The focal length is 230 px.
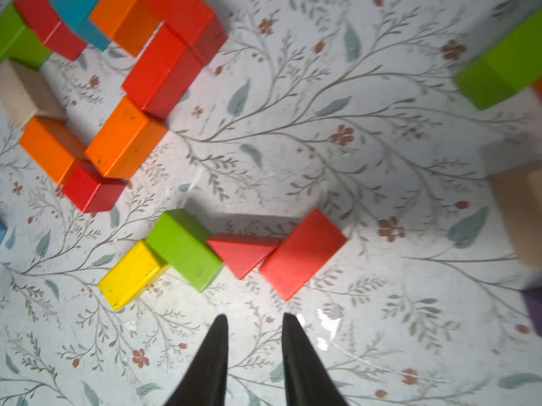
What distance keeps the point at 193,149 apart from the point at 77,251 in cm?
15.9

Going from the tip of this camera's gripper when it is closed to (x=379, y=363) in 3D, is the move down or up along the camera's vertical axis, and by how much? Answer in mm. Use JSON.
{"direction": "down", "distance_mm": 66}

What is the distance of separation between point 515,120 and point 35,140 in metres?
0.381

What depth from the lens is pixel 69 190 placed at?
18.8 centimetres

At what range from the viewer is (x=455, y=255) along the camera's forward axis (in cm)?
17.4

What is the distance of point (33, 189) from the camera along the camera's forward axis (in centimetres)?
22.8

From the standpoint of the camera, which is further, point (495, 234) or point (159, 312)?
point (159, 312)

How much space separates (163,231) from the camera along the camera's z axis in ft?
0.575

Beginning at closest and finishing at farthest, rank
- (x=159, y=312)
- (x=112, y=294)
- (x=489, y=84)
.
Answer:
(x=489, y=84) < (x=112, y=294) < (x=159, y=312)

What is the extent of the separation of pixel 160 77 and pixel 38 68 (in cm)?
16.9

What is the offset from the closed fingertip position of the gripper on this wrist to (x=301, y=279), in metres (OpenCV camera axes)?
(0.026, 0.001, 0.065)

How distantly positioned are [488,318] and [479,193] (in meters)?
0.082

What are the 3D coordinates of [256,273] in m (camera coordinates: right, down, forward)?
(-0.013, 0.056, 0.196)

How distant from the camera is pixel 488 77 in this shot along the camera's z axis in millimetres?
148

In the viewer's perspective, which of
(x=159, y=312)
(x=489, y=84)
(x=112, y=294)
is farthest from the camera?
(x=159, y=312)

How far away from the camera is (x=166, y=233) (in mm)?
175

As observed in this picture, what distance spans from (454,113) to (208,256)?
0.670ft

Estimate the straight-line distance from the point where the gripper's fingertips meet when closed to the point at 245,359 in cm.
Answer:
13.1

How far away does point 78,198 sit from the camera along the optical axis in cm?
18.6

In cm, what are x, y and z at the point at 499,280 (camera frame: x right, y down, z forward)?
(15.9, 5.0, 17.0)

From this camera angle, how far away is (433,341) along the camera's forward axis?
177 millimetres

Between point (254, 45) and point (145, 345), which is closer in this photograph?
point (254, 45)

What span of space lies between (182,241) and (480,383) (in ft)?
0.774

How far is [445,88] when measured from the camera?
171 millimetres

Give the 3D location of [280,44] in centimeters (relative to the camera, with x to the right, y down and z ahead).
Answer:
(0.8, -12.2, 18.7)

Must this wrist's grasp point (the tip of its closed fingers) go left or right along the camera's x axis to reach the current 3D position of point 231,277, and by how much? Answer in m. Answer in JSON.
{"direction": "left", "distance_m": 0.030}
